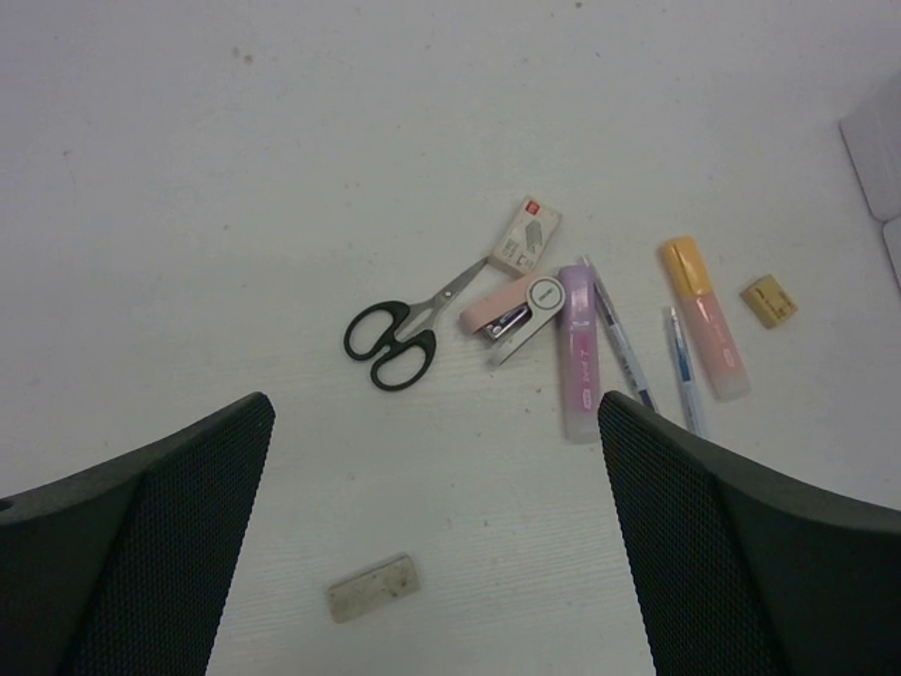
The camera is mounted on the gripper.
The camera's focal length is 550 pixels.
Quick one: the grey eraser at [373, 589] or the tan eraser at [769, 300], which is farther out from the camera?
The tan eraser.
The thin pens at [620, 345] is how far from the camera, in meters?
0.375 meters.
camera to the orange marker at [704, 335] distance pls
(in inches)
14.9 inches.
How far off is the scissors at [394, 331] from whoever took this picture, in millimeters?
368 millimeters.
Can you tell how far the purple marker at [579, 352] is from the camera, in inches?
14.2 inches.
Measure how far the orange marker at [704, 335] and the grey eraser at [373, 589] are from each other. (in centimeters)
27.3 centimeters.
